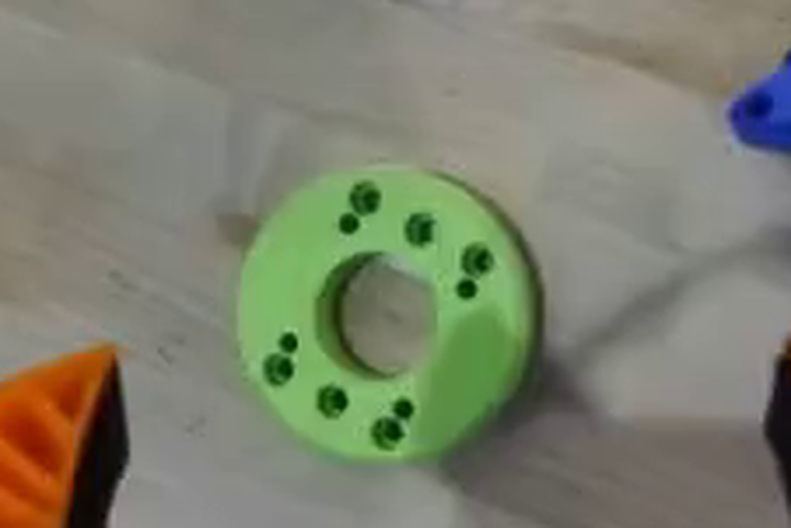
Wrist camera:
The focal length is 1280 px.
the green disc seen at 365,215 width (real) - 9 centimeters.
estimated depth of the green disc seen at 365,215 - 38 centimeters.
